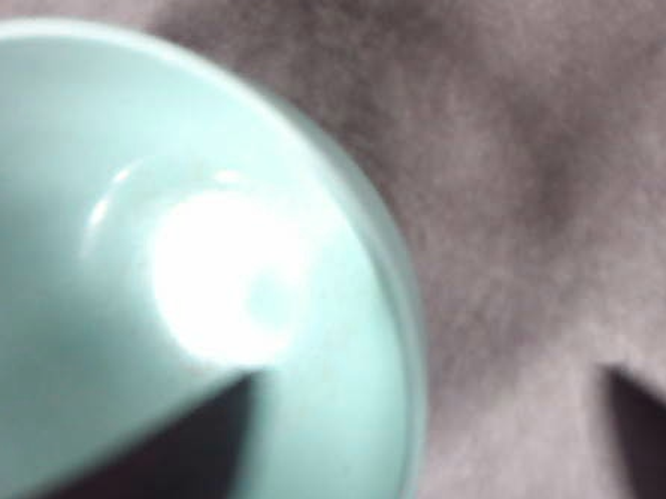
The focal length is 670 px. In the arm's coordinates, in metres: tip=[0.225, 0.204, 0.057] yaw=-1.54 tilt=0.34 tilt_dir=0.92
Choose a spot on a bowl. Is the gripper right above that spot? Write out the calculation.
Bowl: at (91, 244)
Spot straight below the gripper: (474, 328)
Error right in the picture ≈ -0.086 m
Error up in the picture ≈ 0.019 m
Picture right, in the arm's axes = (cos(yaw), sin(yaw)) = (cos(-1.54), sin(-1.54)) = (0.031, -1.000)
Picture up, in the arm's axes = (-sin(yaw), cos(yaw)) = (1.000, 0.031)
Move = error right · picture right + error up · picture up = -0.086 · (0.031, -1.000) + 0.019 · (1.000, 0.031) = (0.016, 0.087) m
Target = tip + move = (0.225, 0.204) + (0.016, 0.087) = (0.241, 0.291) m
Distance to move = √(0.016² + 0.087²) = 0.088 m
Lined up (within 0.02 m)? 0.088 ≥ 0.02, so no
